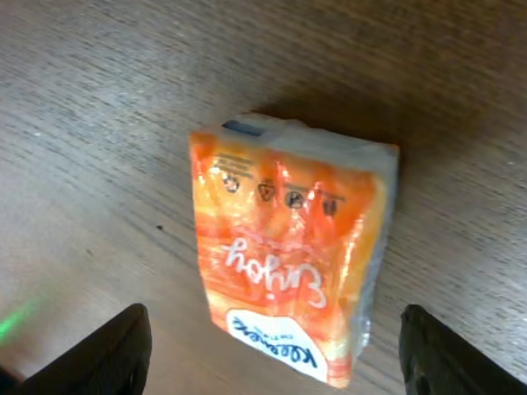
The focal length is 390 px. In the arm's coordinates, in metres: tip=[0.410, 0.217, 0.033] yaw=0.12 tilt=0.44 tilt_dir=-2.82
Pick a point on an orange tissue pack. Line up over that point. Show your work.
Orange tissue pack: pixel (292, 251)
Where the gripper would land: (283, 302)
Offset right in the image ~ 0.001 m
Offset up in the image ~ 0.017 m
Image right, in the arm's axes = (cos(yaw), sin(yaw)) = (cos(0.12), sin(0.12)) = (0.993, 0.120)
Image up, in the arm's axes = (-sin(yaw), cos(yaw)) = (-0.120, 0.993)
Move = offset right * image right + offset up * image up = 0.001 * (0.993, 0.120) + 0.017 * (-0.120, 0.993) = (-0.001, 0.017) m
Target = tip + move = (0.410, 0.217) + (-0.001, 0.017) = (0.409, 0.234) m
Distance to move = sqrt((-0.001)**2 + 0.017**2) = 0.017 m
Lined up already (within 0.02 m)? 0.017 < 0.02, so yes
